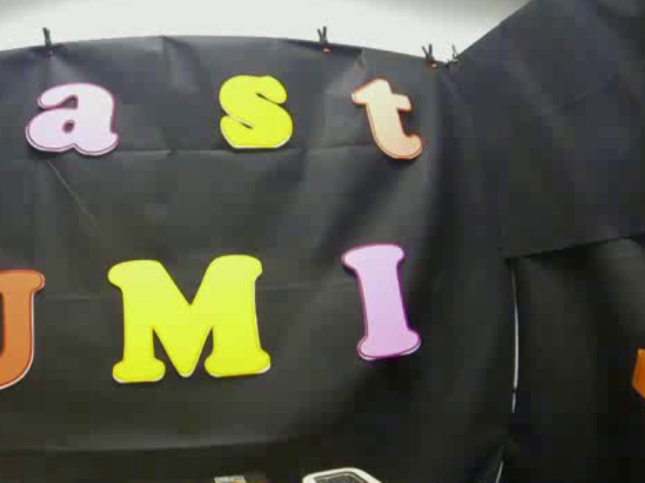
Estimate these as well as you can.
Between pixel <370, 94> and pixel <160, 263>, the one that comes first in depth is pixel <160, 263>.
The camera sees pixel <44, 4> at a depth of 1.14 m.
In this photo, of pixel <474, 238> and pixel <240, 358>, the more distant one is pixel <474, 238>.
